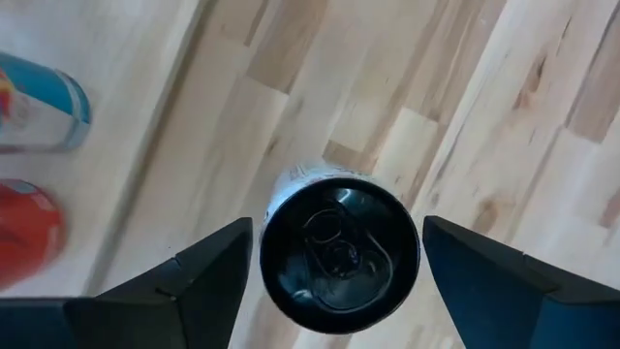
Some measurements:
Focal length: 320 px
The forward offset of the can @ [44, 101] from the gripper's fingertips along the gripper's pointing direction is 6.4 centimeters.
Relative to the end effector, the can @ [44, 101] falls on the left.
